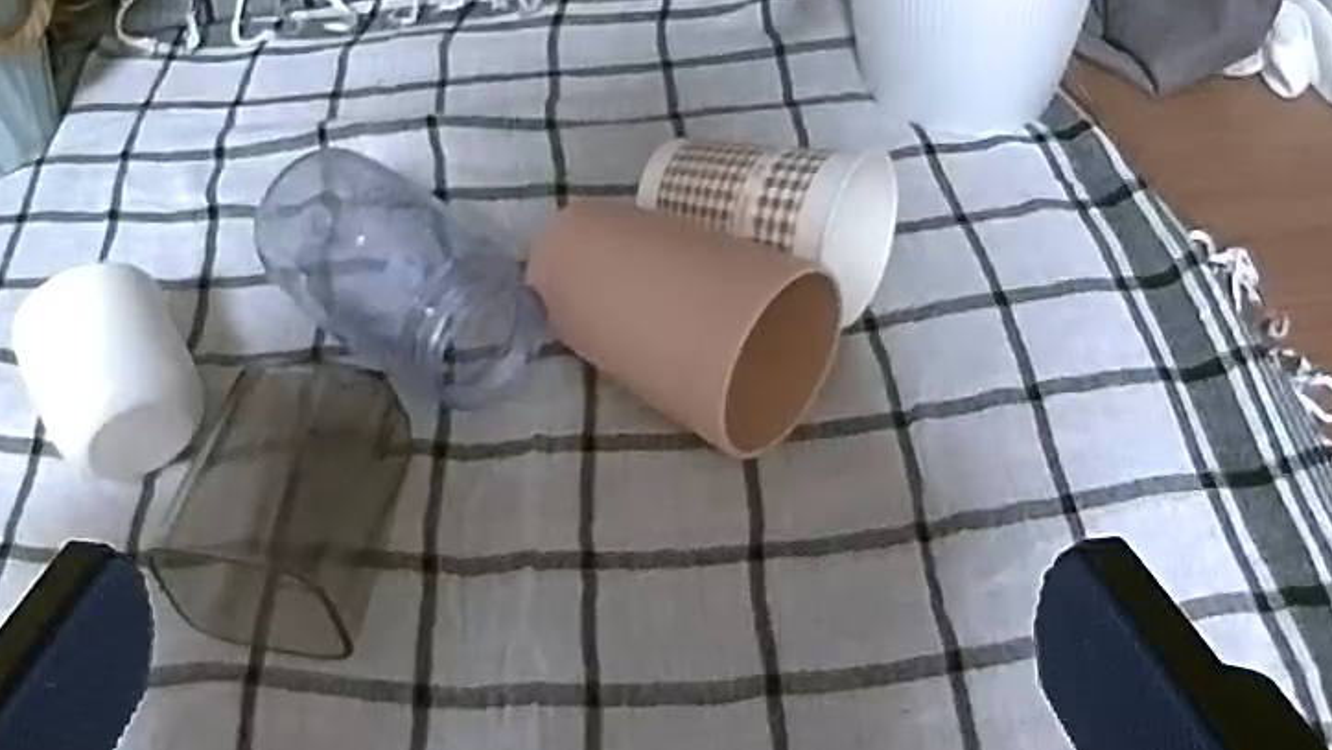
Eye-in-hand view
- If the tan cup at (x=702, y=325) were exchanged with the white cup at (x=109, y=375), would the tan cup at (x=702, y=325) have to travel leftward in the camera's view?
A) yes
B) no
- A
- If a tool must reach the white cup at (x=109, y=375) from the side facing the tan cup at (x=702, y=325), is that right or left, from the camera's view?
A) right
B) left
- A
